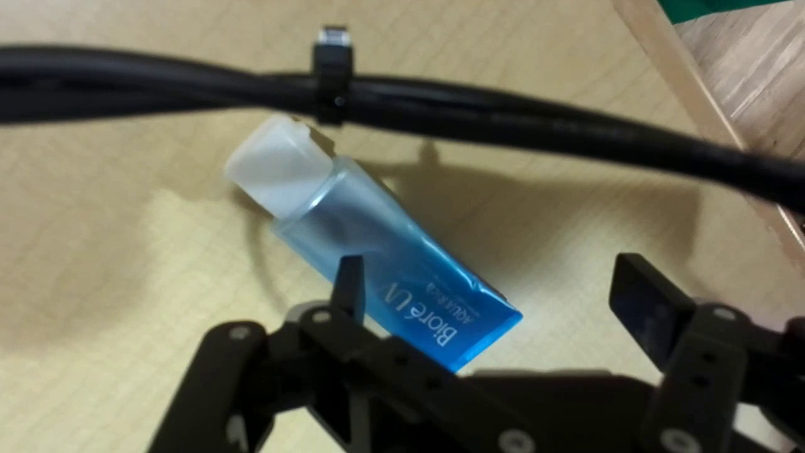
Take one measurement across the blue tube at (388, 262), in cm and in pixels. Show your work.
Real size ≈ 13.2 cm
Opposite edges: (248, 138), (486, 348)
Apparent size = √((486 - 248)² + (348 - 138)²) = 317 px
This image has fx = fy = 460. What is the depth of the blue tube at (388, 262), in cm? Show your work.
Distance = focal length × real size / apparent size = 460 × 13.2 / 317 = 19.2 cm
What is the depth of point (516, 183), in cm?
21.5
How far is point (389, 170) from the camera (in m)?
0.197
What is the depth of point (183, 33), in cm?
16.1
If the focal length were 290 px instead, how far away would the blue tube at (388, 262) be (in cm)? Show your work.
Distance = focal length × real size / apparent size = 290 × 13.2 / 317 = 12.1 cm
